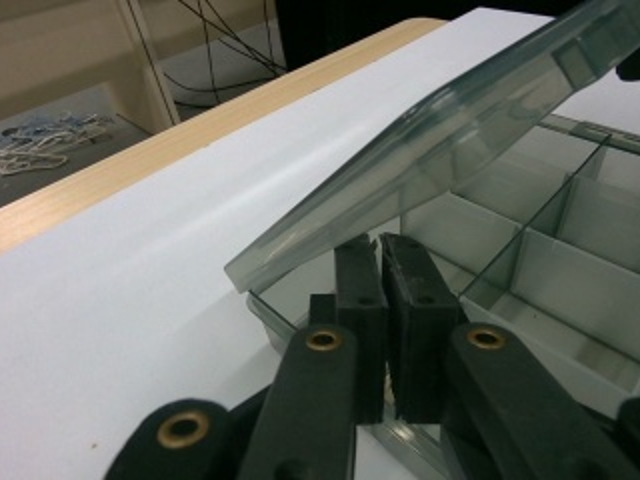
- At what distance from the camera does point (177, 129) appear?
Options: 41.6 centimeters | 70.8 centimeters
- 41.6 centimeters
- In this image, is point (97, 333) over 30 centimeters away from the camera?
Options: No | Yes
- No
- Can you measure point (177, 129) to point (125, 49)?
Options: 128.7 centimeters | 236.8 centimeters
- 128.7 centimeters
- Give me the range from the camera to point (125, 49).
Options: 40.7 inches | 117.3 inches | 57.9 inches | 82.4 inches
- 57.9 inches
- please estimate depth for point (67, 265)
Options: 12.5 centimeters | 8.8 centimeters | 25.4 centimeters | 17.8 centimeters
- 25.4 centimeters
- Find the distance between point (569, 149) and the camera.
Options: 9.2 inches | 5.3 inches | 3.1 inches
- 9.2 inches
